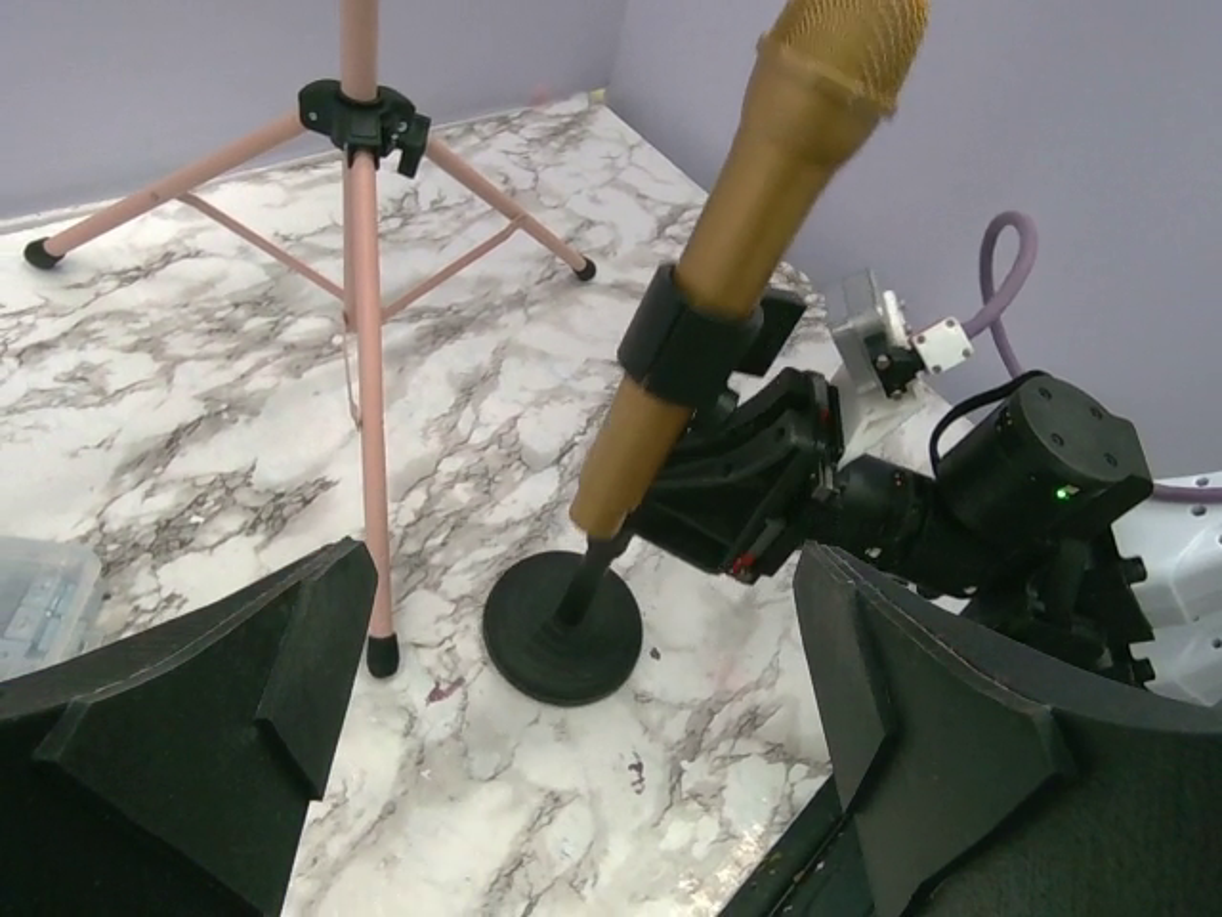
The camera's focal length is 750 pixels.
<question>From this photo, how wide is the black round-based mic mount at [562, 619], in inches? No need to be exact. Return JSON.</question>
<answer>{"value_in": 4}</answer>
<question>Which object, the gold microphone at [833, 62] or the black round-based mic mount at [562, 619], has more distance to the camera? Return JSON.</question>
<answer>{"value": "black round-based mic mount"}</answer>
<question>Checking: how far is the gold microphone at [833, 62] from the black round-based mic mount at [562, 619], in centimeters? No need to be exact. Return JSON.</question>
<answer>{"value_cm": 37}</answer>
